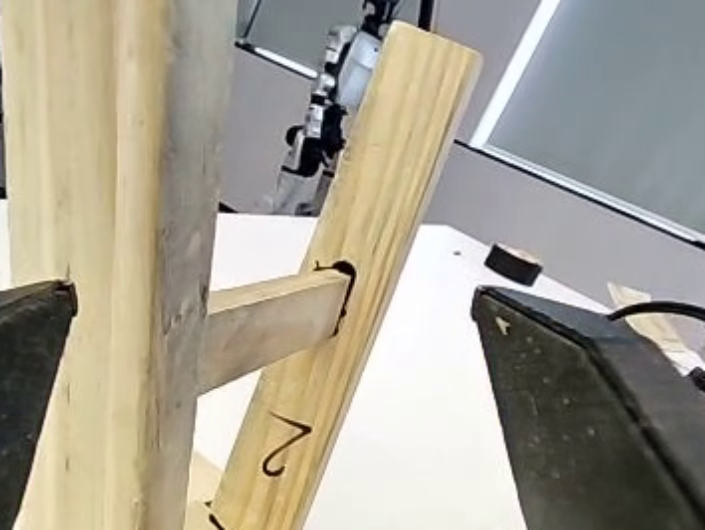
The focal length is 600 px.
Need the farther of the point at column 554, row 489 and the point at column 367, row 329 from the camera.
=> The point at column 367, row 329
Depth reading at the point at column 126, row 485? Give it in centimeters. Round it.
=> About 11 cm
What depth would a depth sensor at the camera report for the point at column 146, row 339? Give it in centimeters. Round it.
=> About 10 cm
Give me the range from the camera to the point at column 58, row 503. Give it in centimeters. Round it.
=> About 12 cm
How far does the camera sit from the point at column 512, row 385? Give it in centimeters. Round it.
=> About 9 cm
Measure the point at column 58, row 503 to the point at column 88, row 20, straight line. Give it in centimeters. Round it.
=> About 10 cm
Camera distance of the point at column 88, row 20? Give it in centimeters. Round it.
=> About 9 cm
